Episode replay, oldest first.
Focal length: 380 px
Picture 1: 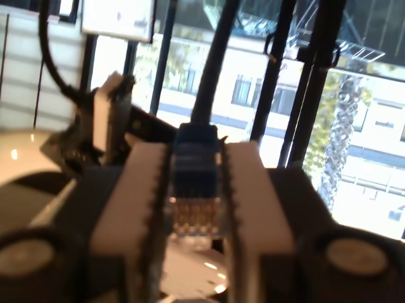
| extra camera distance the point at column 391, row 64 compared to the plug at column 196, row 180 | 8.3 ft |
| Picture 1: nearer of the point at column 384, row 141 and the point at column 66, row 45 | the point at column 66, row 45 |
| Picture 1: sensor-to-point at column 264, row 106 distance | 7.1 ft |
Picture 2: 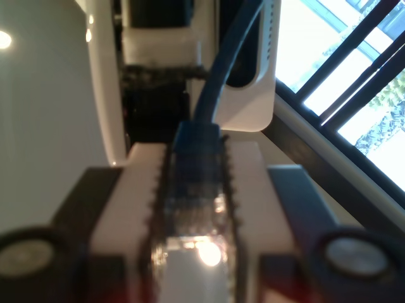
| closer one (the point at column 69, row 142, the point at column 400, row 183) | the point at column 69, row 142 |
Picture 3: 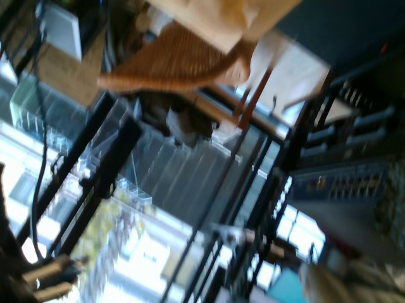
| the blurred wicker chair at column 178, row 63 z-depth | 4.6 ft |
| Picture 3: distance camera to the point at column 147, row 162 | 10.2 ft |
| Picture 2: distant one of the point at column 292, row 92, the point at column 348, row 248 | the point at column 292, row 92 |
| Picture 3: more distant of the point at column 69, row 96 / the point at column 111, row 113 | the point at column 111, row 113 |
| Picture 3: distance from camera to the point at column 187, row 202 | 10.5 ft |
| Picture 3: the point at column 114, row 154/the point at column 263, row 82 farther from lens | the point at column 114, row 154 |
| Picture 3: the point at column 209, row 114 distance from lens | 6.8 ft |
